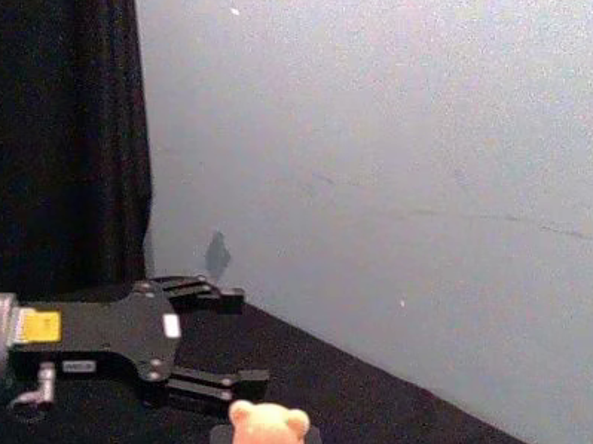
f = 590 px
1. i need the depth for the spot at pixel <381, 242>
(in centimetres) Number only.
59.4
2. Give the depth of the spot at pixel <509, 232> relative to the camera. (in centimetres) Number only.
48.8
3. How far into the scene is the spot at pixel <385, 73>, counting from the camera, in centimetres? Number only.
56.4
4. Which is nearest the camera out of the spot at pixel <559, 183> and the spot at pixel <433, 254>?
spot at pixel <559, 183>
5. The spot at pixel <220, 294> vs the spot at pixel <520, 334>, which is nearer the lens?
spot at pixel <220, 294>
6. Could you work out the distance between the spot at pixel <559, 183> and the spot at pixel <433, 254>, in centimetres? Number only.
13.0
